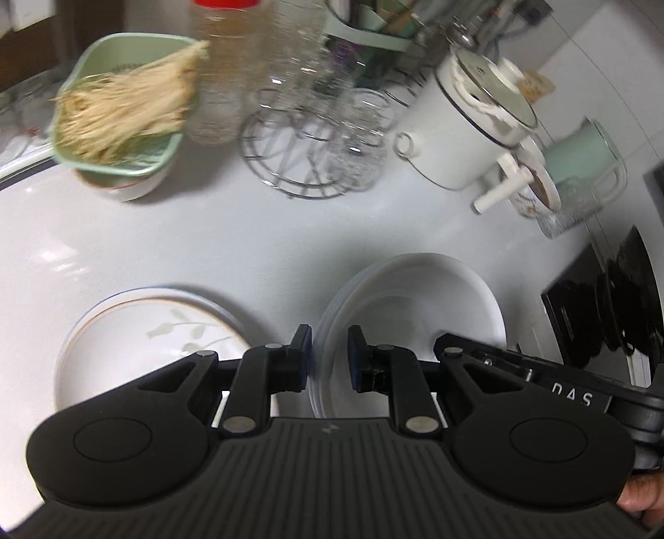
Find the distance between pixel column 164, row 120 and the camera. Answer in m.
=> 0.198 m.
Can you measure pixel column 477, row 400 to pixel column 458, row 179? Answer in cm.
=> 45.2 cm.
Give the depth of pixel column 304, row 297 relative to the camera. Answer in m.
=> 0.320 m.
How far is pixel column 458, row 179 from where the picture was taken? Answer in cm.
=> 45.5 cm.
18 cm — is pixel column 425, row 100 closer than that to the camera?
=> No.
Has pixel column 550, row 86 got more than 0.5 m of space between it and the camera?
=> Yes.
